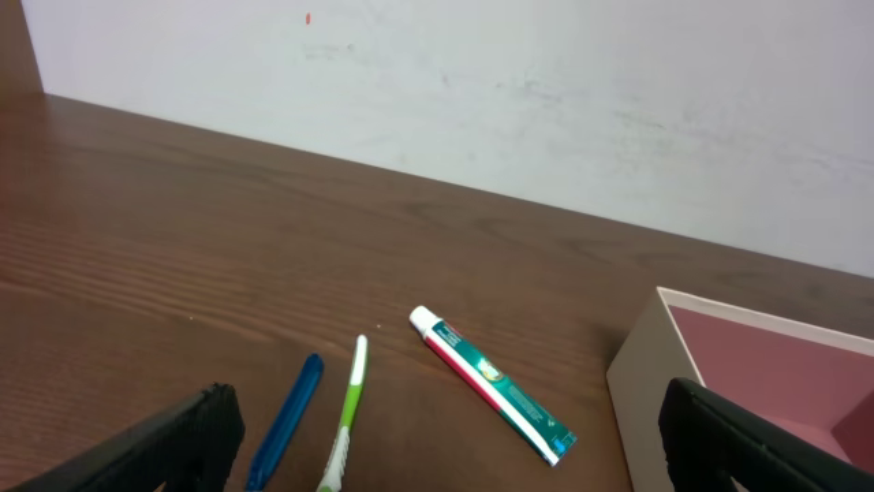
Relative to where the gripper currently aims, the toothpaste tube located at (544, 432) lies 67 mm to the right and 160 mm down.
The range from the camera to the toothpaste tube is 285 mm.
To line the gripper up with the white cap, it needs to move 13 mm to the left.
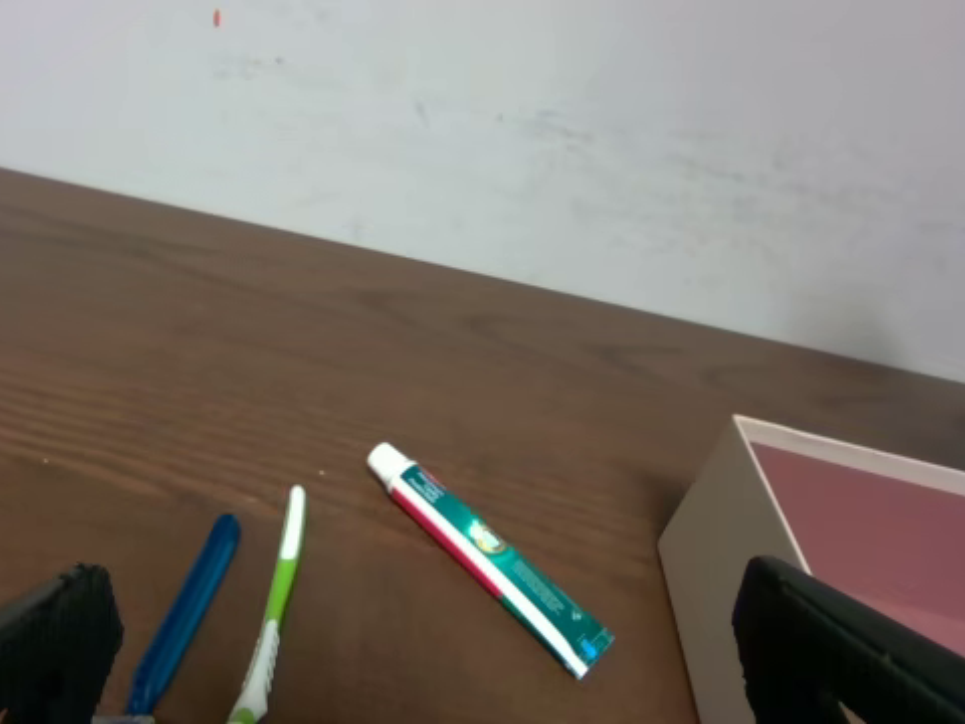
Relative to where the gripper currently aims, the toothpaste tube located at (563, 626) lies 67 mm to the right and 157 mm down.
The range from the camera to the toothpaste tube is 286 mm.
To line the gripper up with the white cap, it needs to move 13 mm to the left.
